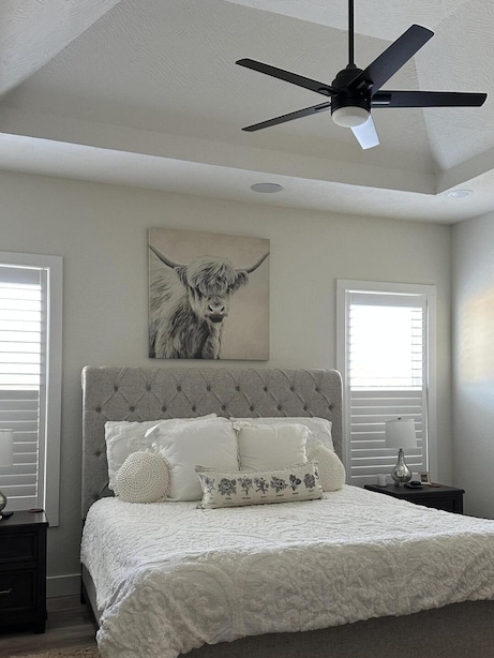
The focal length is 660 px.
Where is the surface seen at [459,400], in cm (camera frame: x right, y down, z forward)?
(175, 59, 535)

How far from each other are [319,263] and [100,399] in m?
1.98

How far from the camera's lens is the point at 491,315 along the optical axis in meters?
5.03

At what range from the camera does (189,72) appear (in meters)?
3.85

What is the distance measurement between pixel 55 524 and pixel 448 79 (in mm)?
3617

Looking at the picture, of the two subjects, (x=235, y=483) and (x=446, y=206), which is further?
(x=446, y=206)

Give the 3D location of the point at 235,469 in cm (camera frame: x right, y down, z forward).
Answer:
(-7, 82, 376)

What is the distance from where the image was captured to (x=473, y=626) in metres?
2.65

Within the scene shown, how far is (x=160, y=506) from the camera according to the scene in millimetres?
3507

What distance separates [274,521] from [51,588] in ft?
6.25

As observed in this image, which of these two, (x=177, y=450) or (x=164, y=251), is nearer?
(x=177, y=450)

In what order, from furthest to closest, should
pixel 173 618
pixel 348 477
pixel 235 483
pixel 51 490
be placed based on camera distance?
pixel 348 477, pixel 51 490, pixel 235 483, pixel 173 618

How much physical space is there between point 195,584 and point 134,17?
2.84 meters

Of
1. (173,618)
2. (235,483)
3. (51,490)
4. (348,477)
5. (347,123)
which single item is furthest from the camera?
(348,477)

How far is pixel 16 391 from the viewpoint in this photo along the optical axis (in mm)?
4233

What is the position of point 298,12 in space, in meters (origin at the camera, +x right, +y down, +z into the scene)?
(0.27, -1.66, 3.58)

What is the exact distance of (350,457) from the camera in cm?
502

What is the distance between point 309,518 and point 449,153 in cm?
273

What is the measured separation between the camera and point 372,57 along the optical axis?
3927 millimetres

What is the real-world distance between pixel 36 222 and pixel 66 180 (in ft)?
1.15

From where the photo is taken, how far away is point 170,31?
3.63 meters

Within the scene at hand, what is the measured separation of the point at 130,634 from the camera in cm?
210
